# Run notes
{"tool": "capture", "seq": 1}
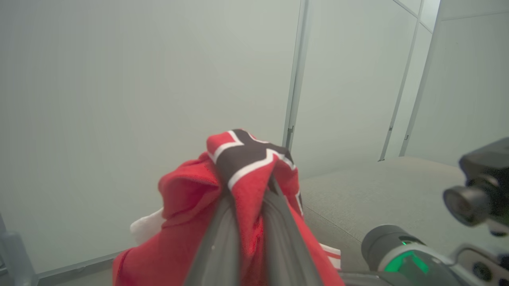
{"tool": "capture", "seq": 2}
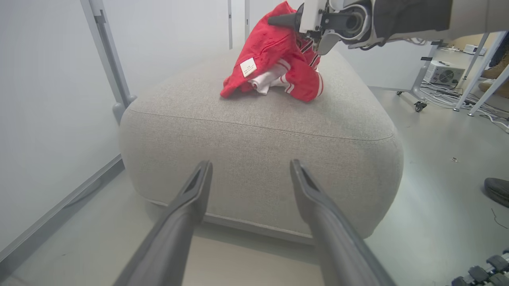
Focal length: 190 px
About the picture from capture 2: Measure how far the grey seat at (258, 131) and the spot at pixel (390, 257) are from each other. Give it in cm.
47.6 centimetres
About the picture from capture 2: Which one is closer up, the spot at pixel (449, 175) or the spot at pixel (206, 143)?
the spot at pixel (206, 143)
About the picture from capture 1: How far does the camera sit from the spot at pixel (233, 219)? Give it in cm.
6.4 centimetres
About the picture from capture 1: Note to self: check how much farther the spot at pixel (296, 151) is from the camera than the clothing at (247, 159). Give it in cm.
94.2 centimetres
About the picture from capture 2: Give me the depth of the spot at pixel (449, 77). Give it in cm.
150.5 centimetres
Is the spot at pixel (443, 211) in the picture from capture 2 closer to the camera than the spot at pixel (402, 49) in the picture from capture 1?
yes
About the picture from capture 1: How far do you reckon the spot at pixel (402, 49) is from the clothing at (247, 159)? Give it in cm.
162.5 centimetres
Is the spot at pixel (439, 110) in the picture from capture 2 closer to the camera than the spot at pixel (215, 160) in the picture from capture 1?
no
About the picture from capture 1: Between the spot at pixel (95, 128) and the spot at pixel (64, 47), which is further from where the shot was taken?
the spot at pixel (95, 128)
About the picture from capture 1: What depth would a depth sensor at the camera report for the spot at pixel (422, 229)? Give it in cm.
44.1 centimetres
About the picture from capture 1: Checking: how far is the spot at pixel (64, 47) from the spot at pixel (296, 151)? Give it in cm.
91.8 centimetres
